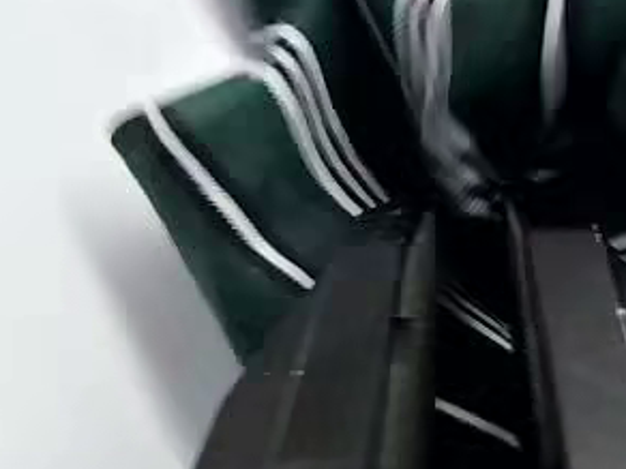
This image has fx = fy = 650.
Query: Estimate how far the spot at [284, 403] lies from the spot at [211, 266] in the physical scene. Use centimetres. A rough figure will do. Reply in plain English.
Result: The actual distance between the spot at [211, 266] and the spot at [284, 403] is close to 4 centimetres.
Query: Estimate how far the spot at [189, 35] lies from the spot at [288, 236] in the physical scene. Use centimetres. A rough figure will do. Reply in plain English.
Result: The actual distance between the spot at [288, 236] and the spot at [189, 35] is close to 6 centimetres.
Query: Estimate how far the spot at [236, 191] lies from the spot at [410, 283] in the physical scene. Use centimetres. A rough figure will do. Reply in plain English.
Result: The actual distance between the spot at [410, 283] and the spot at [236, 191] is close to 4 centimetres.
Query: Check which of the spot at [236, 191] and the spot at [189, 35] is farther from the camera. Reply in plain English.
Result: Checking the spot at [236, 191] against the spot at [189, 35], the farther from the camera turns out to be the spot at [189, 35].
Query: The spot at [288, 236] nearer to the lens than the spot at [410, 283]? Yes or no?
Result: No
